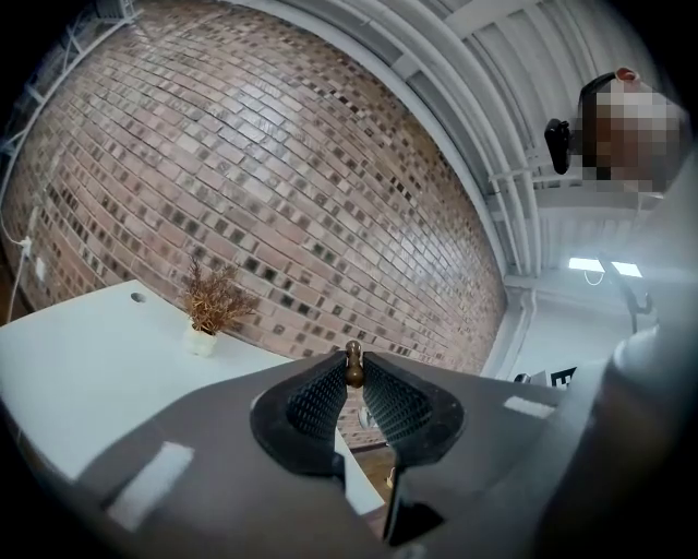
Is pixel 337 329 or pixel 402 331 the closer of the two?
pixel 337 329

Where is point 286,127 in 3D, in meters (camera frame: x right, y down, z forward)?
(-0.267, -0.619, 0.522)

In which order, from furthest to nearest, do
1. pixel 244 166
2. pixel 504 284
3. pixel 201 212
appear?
pixel 504 284 > pixel 244 166 > pixel 201 212

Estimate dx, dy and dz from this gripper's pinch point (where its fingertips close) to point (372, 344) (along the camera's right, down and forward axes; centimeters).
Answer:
(11.2, 32.4, 75.0)

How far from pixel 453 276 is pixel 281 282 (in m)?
1.194

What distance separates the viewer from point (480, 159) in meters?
1.246

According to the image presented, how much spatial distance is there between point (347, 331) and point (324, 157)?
0.802 metres

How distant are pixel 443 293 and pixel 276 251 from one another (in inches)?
44.04

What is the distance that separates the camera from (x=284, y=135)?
527mm

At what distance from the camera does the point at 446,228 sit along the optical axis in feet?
3.461

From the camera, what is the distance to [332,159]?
63.5 cm

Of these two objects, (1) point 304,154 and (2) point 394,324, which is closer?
(1) point 304,154

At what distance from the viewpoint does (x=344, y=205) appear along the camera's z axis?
0.690 meters

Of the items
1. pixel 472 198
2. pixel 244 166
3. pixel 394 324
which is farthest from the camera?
pixel 472 198

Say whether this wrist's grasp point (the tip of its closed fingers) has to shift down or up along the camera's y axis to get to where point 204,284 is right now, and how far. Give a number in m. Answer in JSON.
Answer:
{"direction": "up", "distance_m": 0.032}

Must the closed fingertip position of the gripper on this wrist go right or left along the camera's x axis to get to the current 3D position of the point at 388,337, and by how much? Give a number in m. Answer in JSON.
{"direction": "right", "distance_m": 0.214}

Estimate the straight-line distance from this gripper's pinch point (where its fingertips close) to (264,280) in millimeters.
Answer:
578

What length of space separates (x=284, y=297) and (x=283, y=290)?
27 mm

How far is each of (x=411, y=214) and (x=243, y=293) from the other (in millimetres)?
916

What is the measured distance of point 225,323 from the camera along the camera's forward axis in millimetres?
364

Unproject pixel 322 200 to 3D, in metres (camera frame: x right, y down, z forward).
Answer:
(-0.117, -0.313, 0.643)

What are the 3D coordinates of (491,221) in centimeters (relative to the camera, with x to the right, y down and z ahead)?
(156.9, -61.0, 146.0)

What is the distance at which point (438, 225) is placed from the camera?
1008 millimetres

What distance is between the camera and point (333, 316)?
732 millimetres

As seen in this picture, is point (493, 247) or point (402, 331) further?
point (493, 247)

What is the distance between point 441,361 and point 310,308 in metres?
1.309

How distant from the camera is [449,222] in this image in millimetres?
1068
